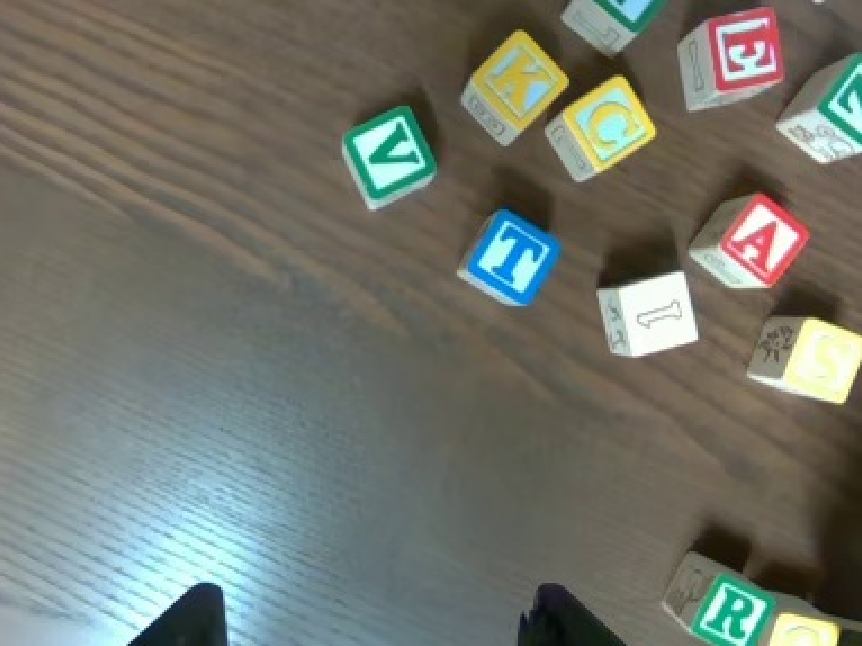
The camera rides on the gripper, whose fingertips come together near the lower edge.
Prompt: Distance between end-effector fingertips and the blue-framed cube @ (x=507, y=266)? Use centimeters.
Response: 22.6 cm

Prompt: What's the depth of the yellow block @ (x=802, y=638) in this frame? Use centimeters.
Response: 31.9 cm

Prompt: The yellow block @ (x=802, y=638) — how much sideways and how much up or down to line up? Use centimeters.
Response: 19.1 cm to the right and 17.5 cm down

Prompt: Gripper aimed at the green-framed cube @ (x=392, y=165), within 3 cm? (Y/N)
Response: Y

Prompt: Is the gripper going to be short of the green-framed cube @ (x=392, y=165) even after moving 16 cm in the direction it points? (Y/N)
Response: Y

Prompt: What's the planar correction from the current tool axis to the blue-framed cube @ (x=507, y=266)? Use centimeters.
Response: 5.7 cm to the right and 2.3 cm down

